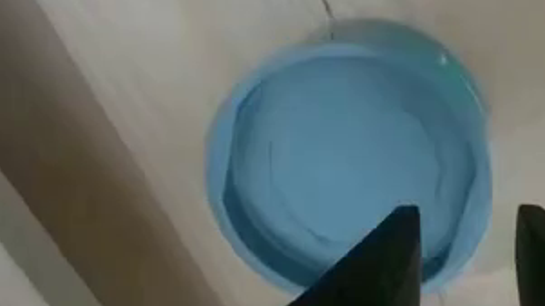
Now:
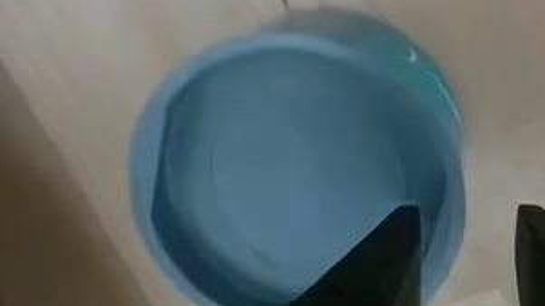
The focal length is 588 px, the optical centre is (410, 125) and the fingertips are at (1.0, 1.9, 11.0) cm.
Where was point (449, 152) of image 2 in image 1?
[476, 140]
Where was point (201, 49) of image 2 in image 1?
[260, 60]
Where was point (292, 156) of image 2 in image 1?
[340, 148]
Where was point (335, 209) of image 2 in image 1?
[382, 191]
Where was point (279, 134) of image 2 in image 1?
[329, 130]
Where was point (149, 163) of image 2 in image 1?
[226, 165]
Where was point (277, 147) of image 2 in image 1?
[328, 141]
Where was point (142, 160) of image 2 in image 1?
[220, 162]
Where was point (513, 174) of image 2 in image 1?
[531, 157]
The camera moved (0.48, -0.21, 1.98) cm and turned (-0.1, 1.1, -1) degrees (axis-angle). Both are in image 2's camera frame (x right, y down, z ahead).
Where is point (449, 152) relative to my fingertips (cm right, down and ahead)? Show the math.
Same point in image 1: (476, 140)
Lens distortion: small
With the camera's turn undone = (476, 140) rotated by (0.1, -1.1, 1) degrees = (464, 140)
Disparity in x = 464 - 449 = 15 px
Pixels from centre = 464 - 410 = 54 px
Depth = (focal length * move right - pixels from centre * move ahead) / disparity = (588 * 0.48 - 54 * 1.98) / 15 = (282.24 - 106.92) / 15 = 175.32 / 15 = 11.7 cm
Right of the camera = (x - centre x) * depth / focal length = (449 - 410) * 11.7 / 588 = 0.8 cm
Down from the camera = (y - centre y) * depth / focal length = (152 - 125) * 11.7 / 588 = 0.5 cm
From the fingertips = (right, down, depth) - fingertips = (0.8, 0.5, 11.7) - (1.0, 1.9, 11.0) = (-0.2, -1.4, 0.7) cm
Between the fingers? maybe
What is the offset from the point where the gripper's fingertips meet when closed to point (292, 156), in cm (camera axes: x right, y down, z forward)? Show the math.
Same point in image 1: (340, 148)
Lens distortion: small
With the camera's turn undone = (340, 148) rotated by (0.1, -1.1, 1) degrees = (328, 146)
Disparity in x = 328 - 292 = 36 px
Pixels from centre = 328 - 410 = -82 px
Depth = (focal length * move right - pixels from centre * move ahead) / disparity = (588 * 0.48 - (-82) * 1.98) / 36 = (282.24 - (-162.36)) / 36 = 444.6 / 36 = 12.4 cm
Right of the camera = (x - centre x) * depth / focal length = (292 - 410) * 12.4 / 588 = -2.5 cm
Down from the camera = (y - centre y) * depth / focal length = (156 - 125) * 12.4 / 588 = 0.7 cm
From the fingertips = (right, down, depth) - fingertips = (-2.5, 0.7, 12.4) - (1.0, 1.9, 11.0) = (-3.5, -1.2, 1.4) cm
Between the fingers? no
